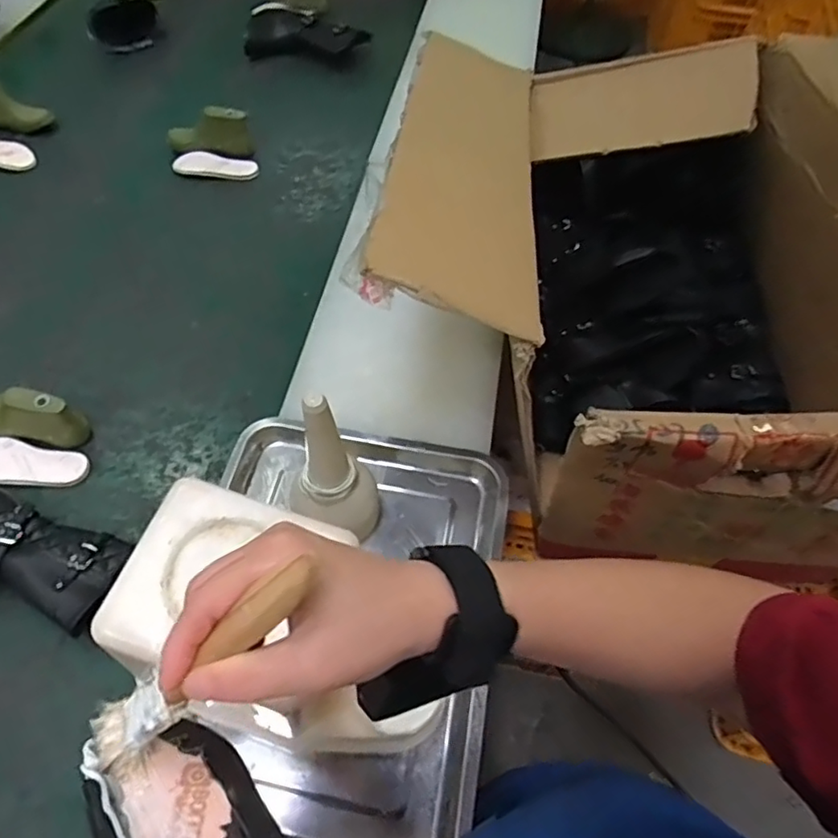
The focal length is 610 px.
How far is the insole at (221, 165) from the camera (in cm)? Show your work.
Edges: (172, 162), (259, 170)
Real span across the view: about 14.9 cm
Apparent span = sqrt((259 - 172)^2 + (170 - 162)^2) = 87 px
Distance = focal length * real span / apparent span = 610 * 14.9 / 87 = 104.5 cm
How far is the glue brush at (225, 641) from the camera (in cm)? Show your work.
Edges: (93, 751), (312, 576)
Real span across the view: about 11.4 cm
Apparent span = sqrt((312 - 93)^2 + (751 - 576)^2) = 280 px
Distance = focal length * real span / apparent span = 610 * 11.4 / 280 = 24.8 cm
